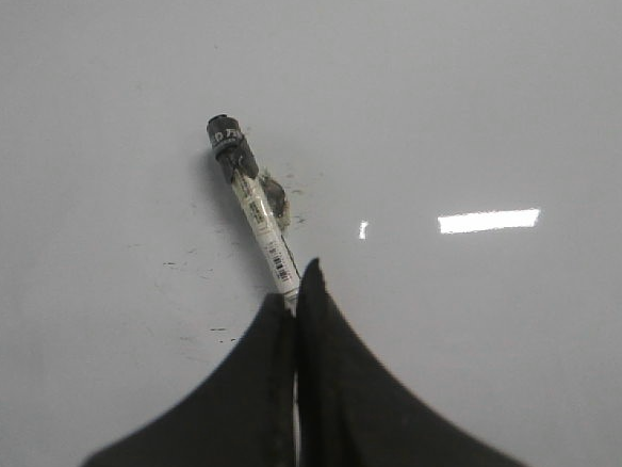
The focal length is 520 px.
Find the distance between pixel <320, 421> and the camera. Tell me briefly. The camera is 8.4 centimetres from pixel <320, 421>.
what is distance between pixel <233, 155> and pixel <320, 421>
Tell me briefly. About 23.6 centimetres, straight-line.
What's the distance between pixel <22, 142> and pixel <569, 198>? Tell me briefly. My estimate is 34.7 centimetres.
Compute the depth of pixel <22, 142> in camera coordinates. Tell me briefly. Its depth is about 33.6 centimetres.
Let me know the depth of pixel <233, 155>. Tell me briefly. That's 30.3 centimetres.
